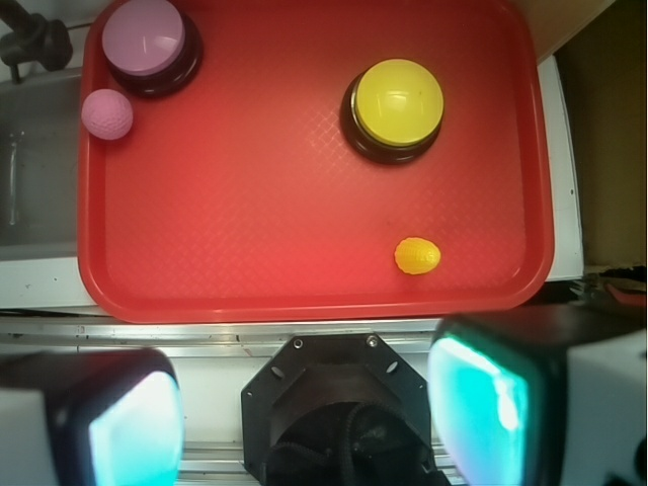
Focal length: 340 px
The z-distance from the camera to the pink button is 10.4 inches.
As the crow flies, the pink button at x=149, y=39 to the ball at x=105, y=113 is 2.8 inches.
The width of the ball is 1.6 inches.
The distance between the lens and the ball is 10.2 inches.
